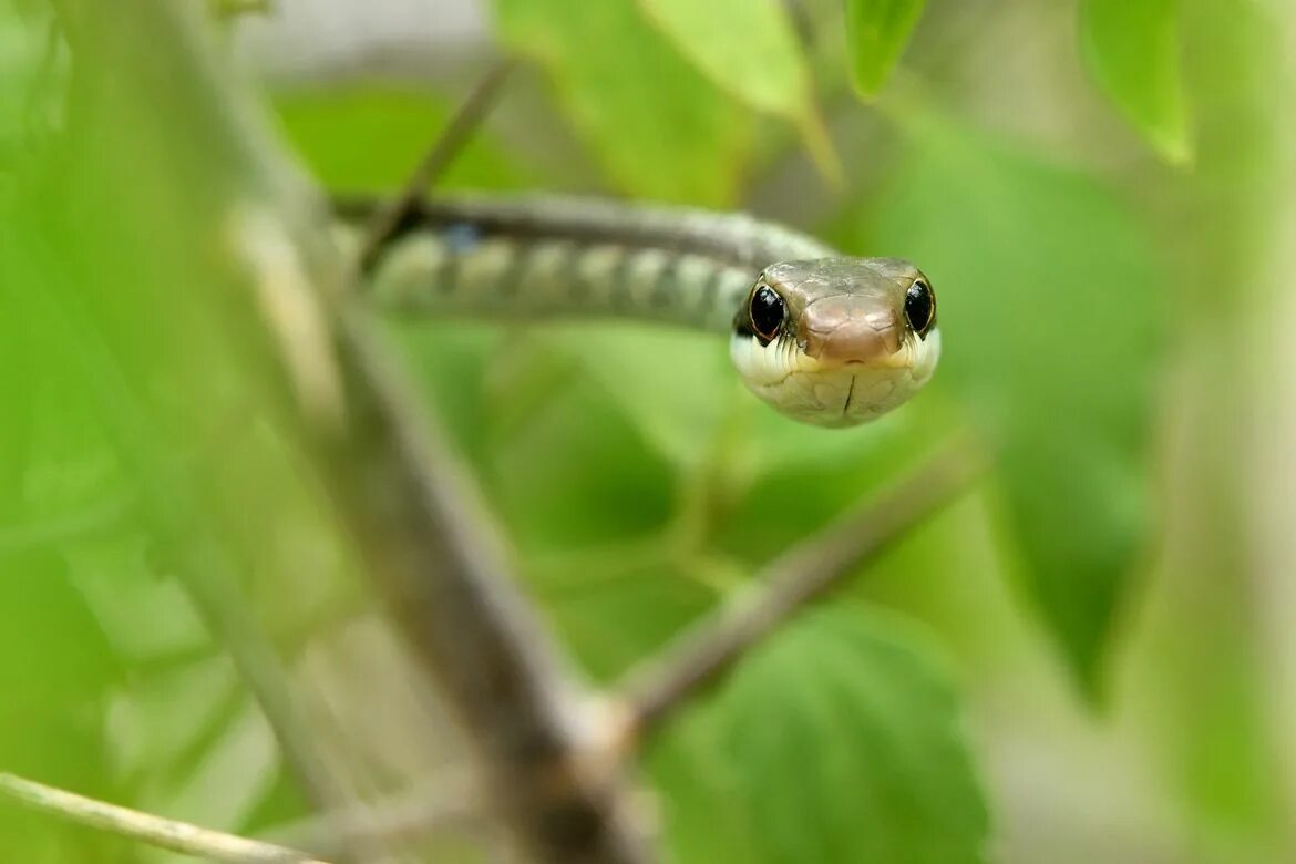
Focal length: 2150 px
what is distance of the spot at (782, 728) to the camera
171 mm.

At what distance from the camera does the spot at (1114, 514) appear?
157 mm.

what depth is the green leaf located at (1041, 359) at
160 mm.

Please tell me the depth of the slender stick located at (790, 589) as seen from the camera.
177 mm.

Could you estimate how far the spot at (422, 614) is from the camera?
184 mm.

